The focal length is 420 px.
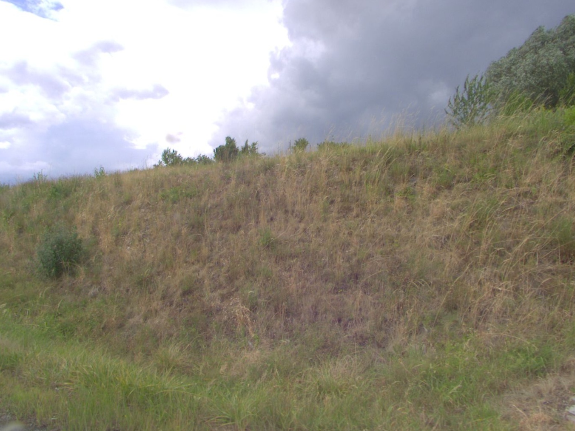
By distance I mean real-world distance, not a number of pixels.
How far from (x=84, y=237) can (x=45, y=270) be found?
1.63 metres

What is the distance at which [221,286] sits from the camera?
293 inches

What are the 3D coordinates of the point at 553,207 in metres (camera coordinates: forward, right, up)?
(6.53, 4.07, 0.12)

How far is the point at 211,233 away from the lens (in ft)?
29.6

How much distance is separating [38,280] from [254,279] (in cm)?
568

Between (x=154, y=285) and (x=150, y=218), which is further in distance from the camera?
(x=150, y=218)

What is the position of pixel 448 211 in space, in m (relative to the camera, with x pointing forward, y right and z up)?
(7.21, 2.73, 0.06)

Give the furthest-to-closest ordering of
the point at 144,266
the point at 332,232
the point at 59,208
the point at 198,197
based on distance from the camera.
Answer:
the point at 59,208, the point at 198,197, the point at 144,266, the point at 332,232

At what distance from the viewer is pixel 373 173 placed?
8.76 m

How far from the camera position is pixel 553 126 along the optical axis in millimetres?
8103

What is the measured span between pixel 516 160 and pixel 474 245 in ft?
7.86

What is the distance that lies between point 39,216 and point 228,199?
306 inches

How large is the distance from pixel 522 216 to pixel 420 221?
1.49 m

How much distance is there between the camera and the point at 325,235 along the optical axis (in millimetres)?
7647

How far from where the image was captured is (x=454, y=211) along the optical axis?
23.4 ft

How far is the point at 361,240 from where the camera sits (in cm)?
720

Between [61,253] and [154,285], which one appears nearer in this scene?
[154,285]

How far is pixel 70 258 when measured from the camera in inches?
385

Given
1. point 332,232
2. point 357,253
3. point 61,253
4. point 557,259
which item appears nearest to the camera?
point 557,259

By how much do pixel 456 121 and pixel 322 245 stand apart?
204 inches

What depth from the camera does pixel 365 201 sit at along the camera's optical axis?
26.9 feet

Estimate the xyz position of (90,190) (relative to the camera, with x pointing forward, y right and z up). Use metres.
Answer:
(13.89, -6.66, 0.81)

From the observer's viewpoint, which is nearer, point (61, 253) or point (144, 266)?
point (144, 266)
